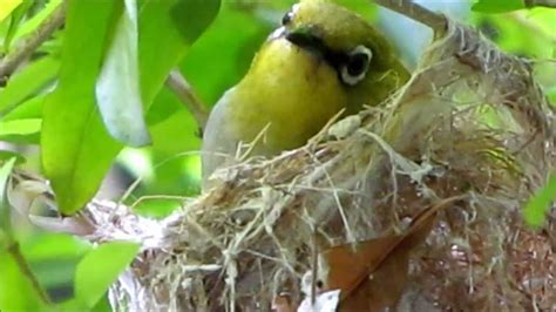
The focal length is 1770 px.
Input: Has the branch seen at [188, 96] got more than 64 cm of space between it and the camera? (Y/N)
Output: N.
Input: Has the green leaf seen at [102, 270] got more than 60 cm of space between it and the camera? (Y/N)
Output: N.
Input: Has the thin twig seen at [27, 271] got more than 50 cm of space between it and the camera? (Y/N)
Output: N.
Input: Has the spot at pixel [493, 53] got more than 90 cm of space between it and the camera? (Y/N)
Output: N.
